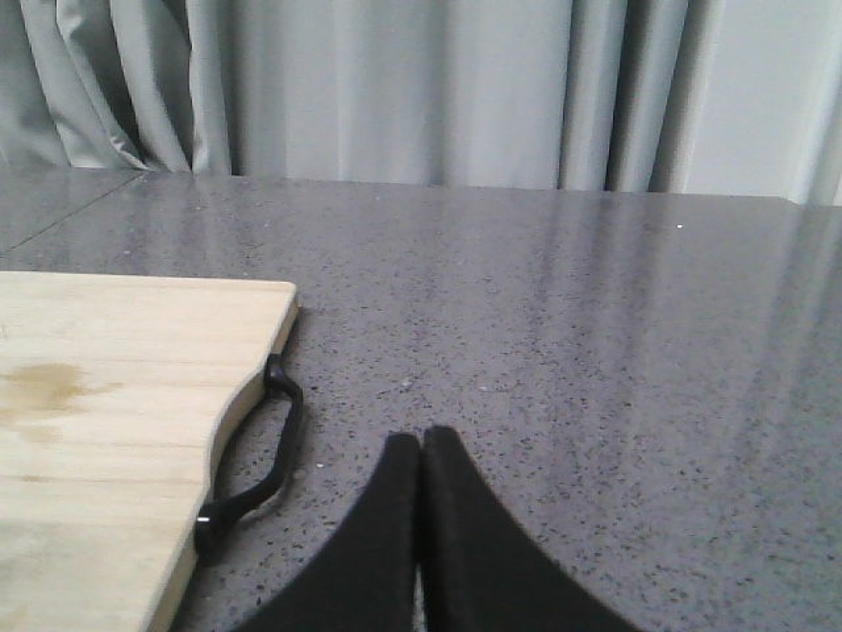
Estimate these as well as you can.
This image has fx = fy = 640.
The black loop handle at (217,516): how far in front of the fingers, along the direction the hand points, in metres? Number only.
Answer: 0.074
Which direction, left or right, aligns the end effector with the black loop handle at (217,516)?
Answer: left
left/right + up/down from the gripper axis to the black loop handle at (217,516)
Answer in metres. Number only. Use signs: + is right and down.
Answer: (-0.067, 0.068)
